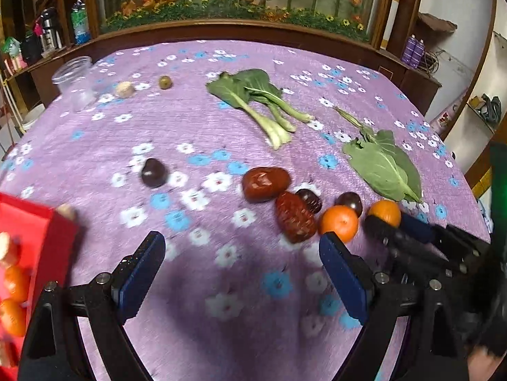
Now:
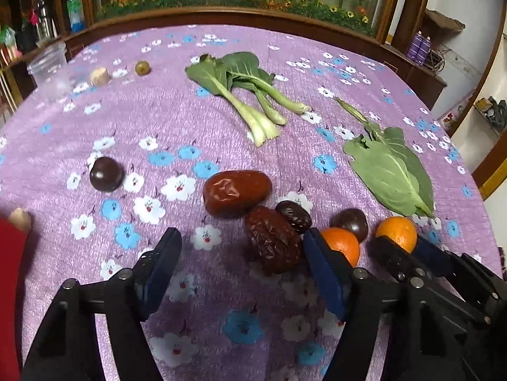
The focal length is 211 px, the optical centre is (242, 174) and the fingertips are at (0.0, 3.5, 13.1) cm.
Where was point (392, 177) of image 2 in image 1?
[383, 170]
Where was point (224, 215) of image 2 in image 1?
[257, 200]
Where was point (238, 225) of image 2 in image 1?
[267, 207]
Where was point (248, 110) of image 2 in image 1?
[265, 121]
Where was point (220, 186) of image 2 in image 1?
[257, 178]
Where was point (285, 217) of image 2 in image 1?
[304, 201]
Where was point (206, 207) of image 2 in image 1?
[244, 195]
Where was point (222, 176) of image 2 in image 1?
[257, 171]
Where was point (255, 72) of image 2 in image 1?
[266, 87]
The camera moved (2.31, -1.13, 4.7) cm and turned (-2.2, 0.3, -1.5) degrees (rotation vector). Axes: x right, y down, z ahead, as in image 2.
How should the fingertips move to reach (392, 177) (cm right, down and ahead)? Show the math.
In image 1: (383, 170)
Lens distortion: too large to triangulate
Depth by eye ≈ 16.7 cm
Right of the camera ≈ 14.5 cm
Down from the camera ≈ 0.2 cm
From the fingertips = (right, down, depth) - fingertips = (14.5, 0.2, 16.7) - (0.0, 3.5, 13.1) = (14.5, -3.3, 3.6) cm
Would closing now pinch that exact spot? no
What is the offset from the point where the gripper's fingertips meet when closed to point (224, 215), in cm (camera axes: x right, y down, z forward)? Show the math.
In image 1: (257, 200)
Lens distortion: small
Corrected for the turn = (257, 200) rotated by (2.2, -0.3, 1.5) degrees = (255, 192)
Parallax in x = 255 - 224 = 31 px
Pixels from centre = 255 - 242 = 13 px
Depth = (focal length × move right - pixels from centre × move ahead) / parallax = (211 × 2.31 - 13 × 4.7) / 31 = (487.41 - 61.1) / 31 = 426.31 / 31 = 13.8 cm
Right of the camera = (x - centre x) × depth / focal length = (224 - 242) × 13.8 / 211 = -1.2 cm
Down from the camera = (y - centre y) × depth / focal length = (215 - 174) × 13.8 / 211 = 2.7 cm
From the fingertips = (right, down, depth) - fingertips = (-1.2, 2.7, 13.8) - (0.0, 3.5, 13.1) = (-1.2, -0.8, 0.7) cm
Would closing now pinch that exact spot? maybe
